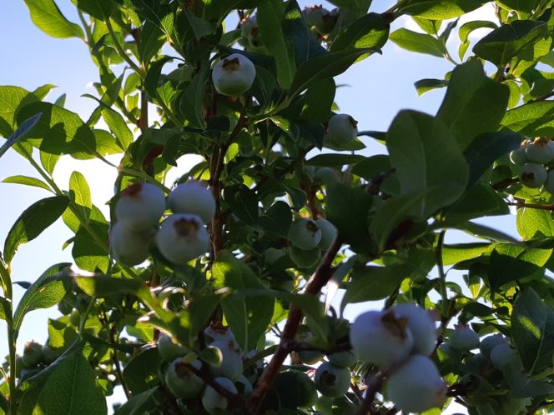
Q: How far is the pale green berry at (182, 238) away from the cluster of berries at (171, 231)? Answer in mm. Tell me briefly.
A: About 4 millimeters, straight-line.
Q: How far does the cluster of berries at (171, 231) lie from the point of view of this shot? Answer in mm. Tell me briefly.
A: Somewhere near 254 millimeters.
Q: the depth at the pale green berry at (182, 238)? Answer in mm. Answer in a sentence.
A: That's 253 millimeters.
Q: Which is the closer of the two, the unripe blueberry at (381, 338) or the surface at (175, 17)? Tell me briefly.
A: Should be the unripe blueberry at (381, 338).
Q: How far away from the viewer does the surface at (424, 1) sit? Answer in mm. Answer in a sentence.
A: I'd say 414 millimeters.
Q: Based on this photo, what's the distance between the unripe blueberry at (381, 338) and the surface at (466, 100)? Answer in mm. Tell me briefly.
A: Around 77 millimeters, point to point.
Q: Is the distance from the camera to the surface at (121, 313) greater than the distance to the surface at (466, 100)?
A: yes
